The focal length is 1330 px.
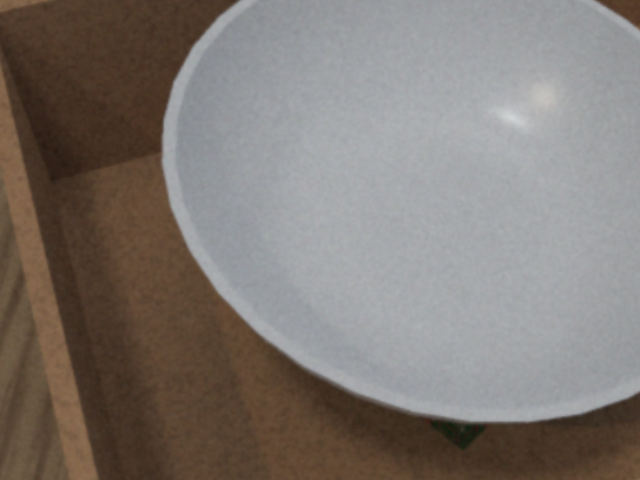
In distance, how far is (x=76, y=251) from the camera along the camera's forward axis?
0.415 meters

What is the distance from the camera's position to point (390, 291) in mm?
344

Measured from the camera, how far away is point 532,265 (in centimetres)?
35.4

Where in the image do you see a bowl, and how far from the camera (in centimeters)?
(455,188), 36.7 centimeters

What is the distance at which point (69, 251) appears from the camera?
0.415 m

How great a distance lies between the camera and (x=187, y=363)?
388mm

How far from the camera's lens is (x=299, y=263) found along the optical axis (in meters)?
0.345

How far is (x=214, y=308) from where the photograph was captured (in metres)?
0.399

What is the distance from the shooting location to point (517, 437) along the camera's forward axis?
365mm
